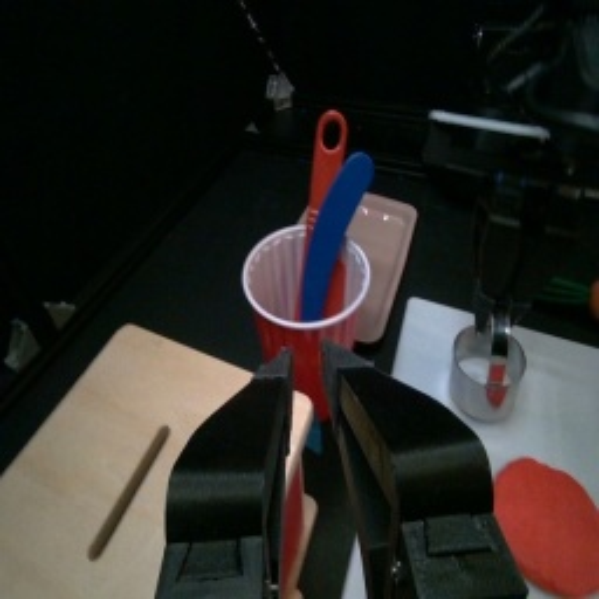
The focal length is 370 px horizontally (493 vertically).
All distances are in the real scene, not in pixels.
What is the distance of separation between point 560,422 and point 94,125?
51.2 centimetres

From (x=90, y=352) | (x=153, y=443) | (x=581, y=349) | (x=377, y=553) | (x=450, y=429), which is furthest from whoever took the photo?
(x=90, y=352)

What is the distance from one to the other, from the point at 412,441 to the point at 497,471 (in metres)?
0.254

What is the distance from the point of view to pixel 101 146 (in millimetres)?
418

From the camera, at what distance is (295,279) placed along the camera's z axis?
330 mm

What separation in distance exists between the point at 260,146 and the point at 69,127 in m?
0.327

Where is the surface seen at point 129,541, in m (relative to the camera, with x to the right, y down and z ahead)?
(-0.081, 0.084, 0.170)

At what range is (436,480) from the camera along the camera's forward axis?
7.1 centimetres

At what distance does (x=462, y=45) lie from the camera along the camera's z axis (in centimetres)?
60.3

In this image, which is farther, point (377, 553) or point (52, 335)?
point (52, 335)

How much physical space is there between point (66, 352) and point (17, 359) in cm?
4.3

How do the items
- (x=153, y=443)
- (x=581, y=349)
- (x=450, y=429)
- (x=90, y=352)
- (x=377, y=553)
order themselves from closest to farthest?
1. (x=450, y=429)
2. (x=377, y=553)
3. (x=153, y=443)
4. (x=581, y=349)
5. (x=90, y=352)

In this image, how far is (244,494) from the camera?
2.76 inches

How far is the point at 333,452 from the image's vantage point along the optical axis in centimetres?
30.4

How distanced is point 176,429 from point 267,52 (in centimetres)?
64.7

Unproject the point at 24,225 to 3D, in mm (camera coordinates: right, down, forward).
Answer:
(-273, -58, 355)

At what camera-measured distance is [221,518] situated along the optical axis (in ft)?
0.228

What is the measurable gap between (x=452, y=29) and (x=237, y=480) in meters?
0.692

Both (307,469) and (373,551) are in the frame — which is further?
(307,469)

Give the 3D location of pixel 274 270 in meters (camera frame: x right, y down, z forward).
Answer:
(-0.023, -0.022, 0.317)

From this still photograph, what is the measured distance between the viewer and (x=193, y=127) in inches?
21.66

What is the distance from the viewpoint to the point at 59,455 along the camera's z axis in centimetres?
20.0

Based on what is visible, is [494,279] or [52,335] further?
[52,335]
